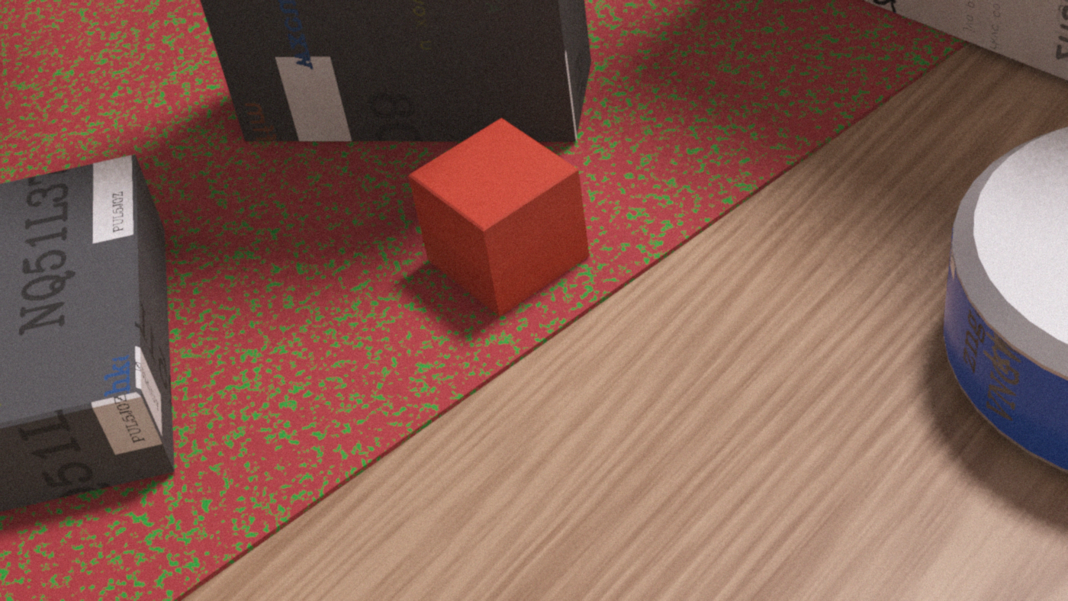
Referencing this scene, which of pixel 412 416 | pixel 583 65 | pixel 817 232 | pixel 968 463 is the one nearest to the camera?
pixel 968 463

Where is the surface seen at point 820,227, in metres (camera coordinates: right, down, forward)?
(0.070, -0.018, 0.379)

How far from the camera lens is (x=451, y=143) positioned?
41.6 cm

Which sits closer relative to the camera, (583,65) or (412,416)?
(412,416)

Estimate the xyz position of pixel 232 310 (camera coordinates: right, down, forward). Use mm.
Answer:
(-74, 3, 381)

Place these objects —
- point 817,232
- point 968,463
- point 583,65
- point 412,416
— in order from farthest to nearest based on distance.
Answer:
point 583,65, point 817,232, point 412,416, point 968,463

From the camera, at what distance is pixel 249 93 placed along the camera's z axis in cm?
41.4

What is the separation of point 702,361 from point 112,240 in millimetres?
140

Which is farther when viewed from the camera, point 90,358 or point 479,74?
point 479,74

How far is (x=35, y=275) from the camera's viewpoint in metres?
0.357

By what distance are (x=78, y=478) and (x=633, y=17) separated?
0.676ft

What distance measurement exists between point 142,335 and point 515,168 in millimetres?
92

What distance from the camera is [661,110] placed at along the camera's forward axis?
1.365ft

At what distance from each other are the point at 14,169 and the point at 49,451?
12.6 centimetres

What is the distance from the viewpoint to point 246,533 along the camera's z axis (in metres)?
0.331

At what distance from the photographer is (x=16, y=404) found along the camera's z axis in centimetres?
32.9

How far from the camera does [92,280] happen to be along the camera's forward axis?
1.161 feet

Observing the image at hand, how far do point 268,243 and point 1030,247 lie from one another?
18.7 cm

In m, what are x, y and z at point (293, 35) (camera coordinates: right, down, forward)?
(-0.062, -0.068, 0.398)

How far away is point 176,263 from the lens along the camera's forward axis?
1.297ft

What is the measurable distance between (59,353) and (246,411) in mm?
44

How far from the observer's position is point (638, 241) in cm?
38.1
